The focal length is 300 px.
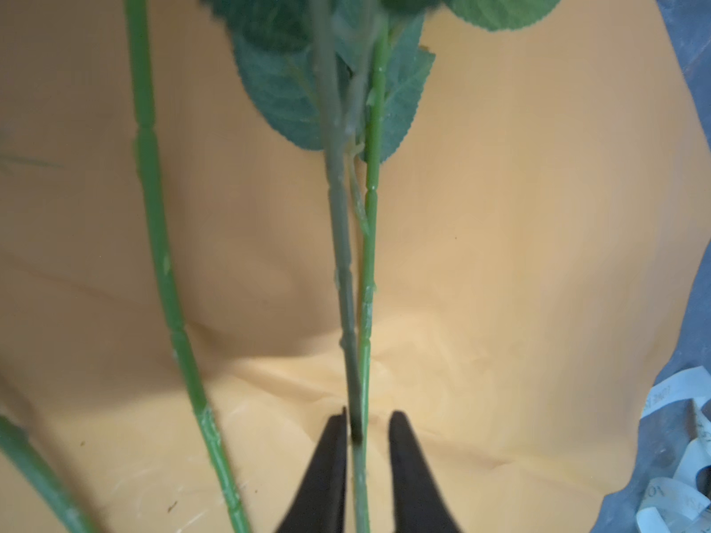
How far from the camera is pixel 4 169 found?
7.7 cm

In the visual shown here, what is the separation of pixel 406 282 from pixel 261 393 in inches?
2.84

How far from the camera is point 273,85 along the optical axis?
98mm

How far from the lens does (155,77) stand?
0.282 feet

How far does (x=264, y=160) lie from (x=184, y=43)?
0.04 metres

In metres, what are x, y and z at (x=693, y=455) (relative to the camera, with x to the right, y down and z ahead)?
(0.366, 0.191, 0.320)

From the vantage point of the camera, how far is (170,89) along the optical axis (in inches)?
3.46

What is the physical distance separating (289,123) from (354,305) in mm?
68

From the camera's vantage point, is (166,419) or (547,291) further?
(547,291)

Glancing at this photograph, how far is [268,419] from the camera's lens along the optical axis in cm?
11.7

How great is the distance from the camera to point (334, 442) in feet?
0.26

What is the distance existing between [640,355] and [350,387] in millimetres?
264

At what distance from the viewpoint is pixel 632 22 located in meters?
0.17

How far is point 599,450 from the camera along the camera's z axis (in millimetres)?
238

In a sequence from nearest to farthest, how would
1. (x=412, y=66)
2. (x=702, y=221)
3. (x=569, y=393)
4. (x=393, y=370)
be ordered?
(x=412, y=66) → (x=393, y=370) → (x=569, y=393) → (x=702, y=221)

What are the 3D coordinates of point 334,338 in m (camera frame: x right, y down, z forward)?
(-0.008, 0.027, 0.123)

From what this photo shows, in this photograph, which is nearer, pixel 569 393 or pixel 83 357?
pixel 83 357
